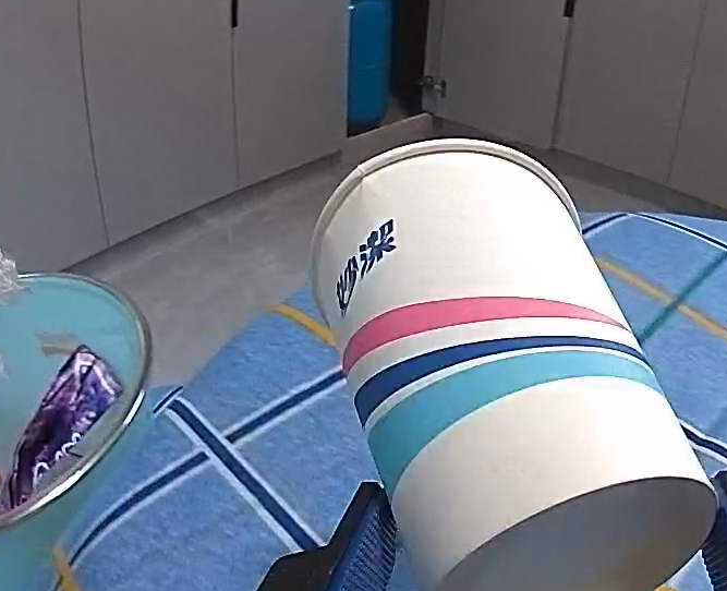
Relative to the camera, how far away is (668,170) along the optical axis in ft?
5.895

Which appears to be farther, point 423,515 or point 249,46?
point 249,46

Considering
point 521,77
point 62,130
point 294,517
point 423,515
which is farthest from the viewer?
point 521,77

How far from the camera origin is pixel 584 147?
1964mm

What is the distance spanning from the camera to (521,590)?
9.7 cm

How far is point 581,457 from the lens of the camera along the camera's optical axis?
3.47 inches

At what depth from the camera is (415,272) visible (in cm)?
11.9

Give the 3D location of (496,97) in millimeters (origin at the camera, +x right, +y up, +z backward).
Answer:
(414, 650, -2112)

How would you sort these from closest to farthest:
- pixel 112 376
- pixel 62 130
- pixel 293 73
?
pixel 112 376, pixel 62 130, pixel 293 73

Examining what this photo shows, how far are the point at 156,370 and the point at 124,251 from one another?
1.458 feet

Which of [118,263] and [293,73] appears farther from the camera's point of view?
[293,73]

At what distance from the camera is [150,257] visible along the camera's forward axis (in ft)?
5.448

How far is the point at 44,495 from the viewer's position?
0.266 meters

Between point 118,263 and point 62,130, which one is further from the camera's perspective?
point 118,263

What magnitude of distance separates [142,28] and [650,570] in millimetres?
1518

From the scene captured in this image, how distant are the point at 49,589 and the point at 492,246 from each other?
210mm

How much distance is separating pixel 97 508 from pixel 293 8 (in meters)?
1.632

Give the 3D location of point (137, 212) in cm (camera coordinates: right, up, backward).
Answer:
(-55.8, 20.0, -157.3)

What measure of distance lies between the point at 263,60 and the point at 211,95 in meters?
0.172

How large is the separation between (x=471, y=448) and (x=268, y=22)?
1.702m

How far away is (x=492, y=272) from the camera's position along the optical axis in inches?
4.48

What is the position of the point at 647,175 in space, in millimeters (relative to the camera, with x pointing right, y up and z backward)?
(829, 368, -1849)

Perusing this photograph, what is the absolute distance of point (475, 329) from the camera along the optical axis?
10.7 centimetres
